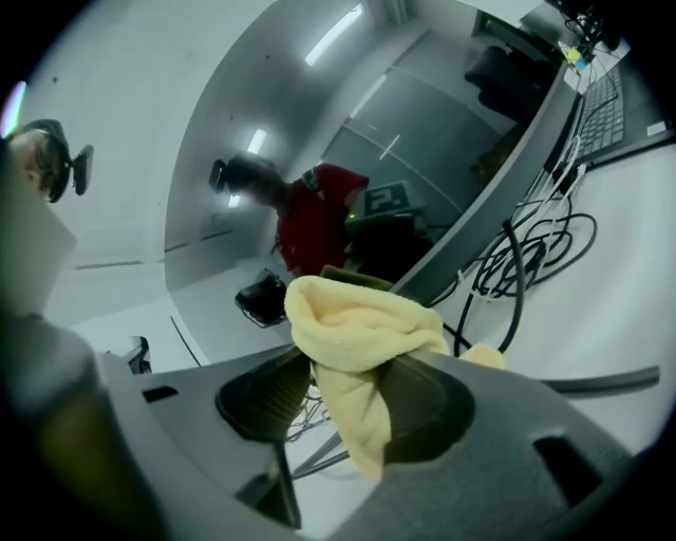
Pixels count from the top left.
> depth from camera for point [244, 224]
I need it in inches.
about 127.3 in
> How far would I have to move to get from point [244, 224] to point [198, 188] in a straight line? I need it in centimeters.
about 138.5 cm
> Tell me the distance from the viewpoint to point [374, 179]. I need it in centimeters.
about 211.4 cm
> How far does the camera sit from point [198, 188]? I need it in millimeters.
about 1882 mm
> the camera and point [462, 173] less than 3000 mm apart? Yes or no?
yes
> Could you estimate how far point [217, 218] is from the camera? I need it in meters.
about 2.569 m
